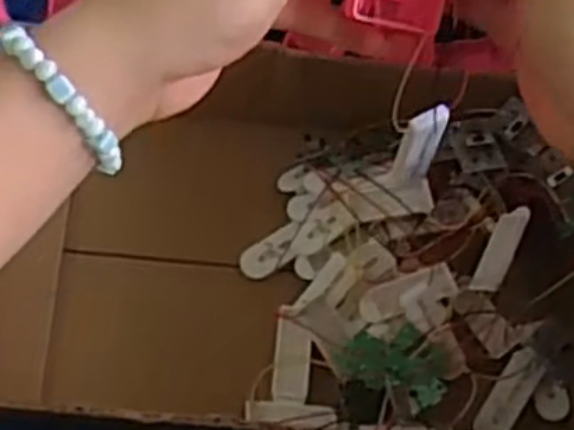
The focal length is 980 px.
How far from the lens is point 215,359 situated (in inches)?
22.78

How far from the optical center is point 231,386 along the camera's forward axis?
0.57 meters

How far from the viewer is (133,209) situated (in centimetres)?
62.1

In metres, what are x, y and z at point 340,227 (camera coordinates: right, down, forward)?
(0.033, 0.008, 0.594)

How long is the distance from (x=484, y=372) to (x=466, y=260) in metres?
0.07

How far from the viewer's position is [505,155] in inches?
23.41

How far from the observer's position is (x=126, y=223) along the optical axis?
0.61 metres

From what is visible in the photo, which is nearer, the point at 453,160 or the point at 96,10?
the point at 96,10

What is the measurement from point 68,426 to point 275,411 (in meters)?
0.12

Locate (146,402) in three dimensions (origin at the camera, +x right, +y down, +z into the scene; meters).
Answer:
(-0.080, 0.107, 0.564)

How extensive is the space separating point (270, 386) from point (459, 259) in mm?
136

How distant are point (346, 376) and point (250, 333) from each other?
6.3 cm

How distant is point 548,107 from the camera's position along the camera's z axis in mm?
376

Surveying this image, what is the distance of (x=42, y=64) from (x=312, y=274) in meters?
0.31

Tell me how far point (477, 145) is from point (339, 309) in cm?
13.0

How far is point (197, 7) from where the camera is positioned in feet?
1.07

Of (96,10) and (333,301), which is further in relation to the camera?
(333,301)

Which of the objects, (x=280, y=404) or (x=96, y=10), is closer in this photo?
(x=96, y=10)

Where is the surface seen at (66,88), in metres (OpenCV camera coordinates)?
(-0.071, -0.041, 0.314)

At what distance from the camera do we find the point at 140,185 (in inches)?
24.79

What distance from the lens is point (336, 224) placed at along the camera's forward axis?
0.59 m
